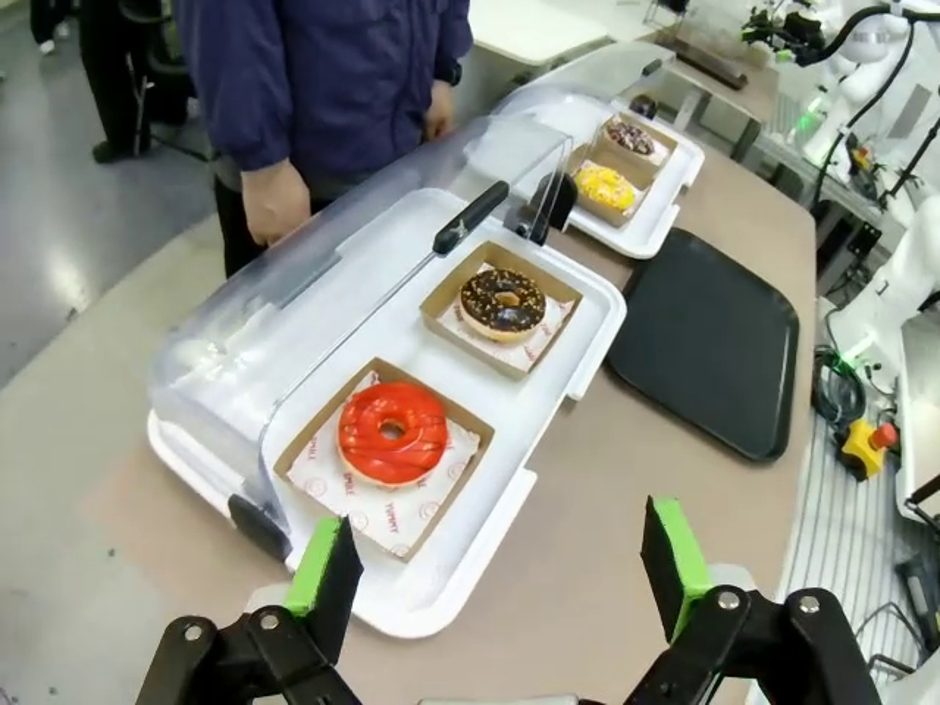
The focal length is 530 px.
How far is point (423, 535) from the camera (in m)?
0.41
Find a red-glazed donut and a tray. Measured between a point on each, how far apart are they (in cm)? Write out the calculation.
Red-glazed donut: at (400, 407), depth ~ 44.2 cm
Tray: at (413, 598), depth ~ 38.5 cm
Difference across the image ~ 14.7 cm
Depth difference = 44.2 - 38.5 = 5.7 cm
Total distance = sqrt(difference across the image**2 + depth difference**2) = sqrt(14.7**2 + 5.7**2) = 15.8 cm
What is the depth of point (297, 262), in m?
0.35
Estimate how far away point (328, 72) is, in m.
0.51
